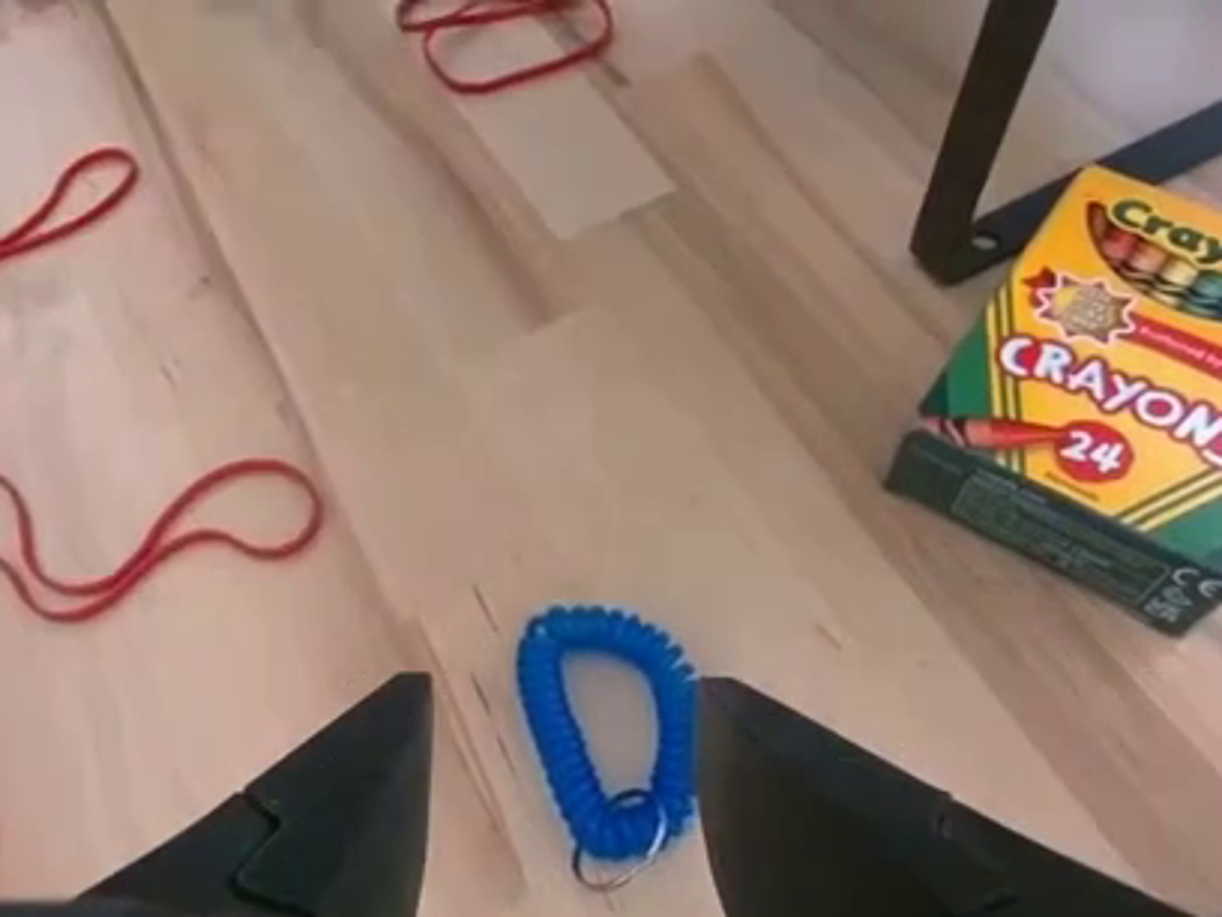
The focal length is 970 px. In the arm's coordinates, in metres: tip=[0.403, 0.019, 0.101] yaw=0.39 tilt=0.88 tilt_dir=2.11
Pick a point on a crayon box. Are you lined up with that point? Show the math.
Crayon box: pixel (1133, 403)
Spot straight below the gripper: (630, 888)
Gap right in the image: about 0.117 m
Gap up in the image: about 0.093 m
Image right, in the arm's axes = (cos(yaw), sin(yaw)) = (cos(0.39), sin(0.39)) = (0.925, 0.380)
Image up, in the arm's axes = (-sin(yaw), cos(yaw)) = (-0.380, 0.925)
Move = gap right * image right + gap up * image up = 0.117 * (0.925, 0.380) + 0.093 * (-0.380, 0.925) = (0.073, 0.130) m
New position = tip + move = (0.403, 0.019) + (0.073, 0.130) = (0.476, 0.149) m
Length of the move = sqrt(0.073^2 + 0.130^2) = 0.149 m
Lined up (within 0.02 m)? 0.149 >= 0.02, so no
